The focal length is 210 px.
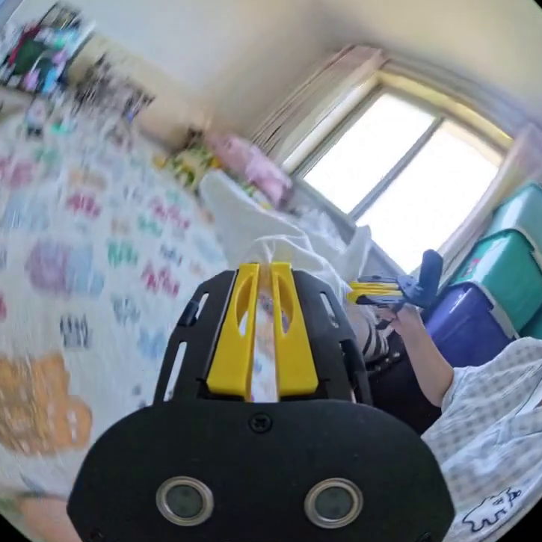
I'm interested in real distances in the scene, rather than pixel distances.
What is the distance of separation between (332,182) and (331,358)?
1.894 metres

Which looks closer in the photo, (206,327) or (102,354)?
(206,327)

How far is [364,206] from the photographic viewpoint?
1487 millimetres

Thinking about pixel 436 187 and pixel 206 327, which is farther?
pixel 436 187

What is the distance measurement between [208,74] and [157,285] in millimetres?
1914

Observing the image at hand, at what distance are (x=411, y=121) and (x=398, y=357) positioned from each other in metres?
1.889

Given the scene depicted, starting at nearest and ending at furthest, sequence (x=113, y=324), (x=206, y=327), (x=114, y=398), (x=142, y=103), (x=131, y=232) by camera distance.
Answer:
(x=206, y=327) < (x=114, y=398) < (x=113, y=324) < (x=131, y=232) < (x=142, y=103)

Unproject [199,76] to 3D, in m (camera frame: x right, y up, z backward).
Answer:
(-0.612, 1.657, -1.239)

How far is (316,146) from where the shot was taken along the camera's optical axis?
1.776m

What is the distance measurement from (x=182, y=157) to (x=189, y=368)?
1610mm

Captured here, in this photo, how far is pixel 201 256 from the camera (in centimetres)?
76.8

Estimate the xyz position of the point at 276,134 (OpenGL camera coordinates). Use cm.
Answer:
(5.9, 125.6, -168.2)

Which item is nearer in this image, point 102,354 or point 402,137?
point 102,354

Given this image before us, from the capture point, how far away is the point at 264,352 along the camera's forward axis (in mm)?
617

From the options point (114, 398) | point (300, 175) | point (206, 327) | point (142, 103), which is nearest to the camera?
point (206, 327)

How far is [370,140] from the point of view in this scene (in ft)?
4.967

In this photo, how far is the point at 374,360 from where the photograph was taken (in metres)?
0.744

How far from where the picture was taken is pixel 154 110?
1.250 metres

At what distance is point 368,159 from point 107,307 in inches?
76.96

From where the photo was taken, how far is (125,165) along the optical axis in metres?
0.820

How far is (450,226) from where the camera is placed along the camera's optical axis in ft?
3.543

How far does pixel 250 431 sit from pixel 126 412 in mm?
367

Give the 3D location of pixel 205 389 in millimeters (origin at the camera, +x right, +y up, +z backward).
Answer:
(-22, -41, -63)
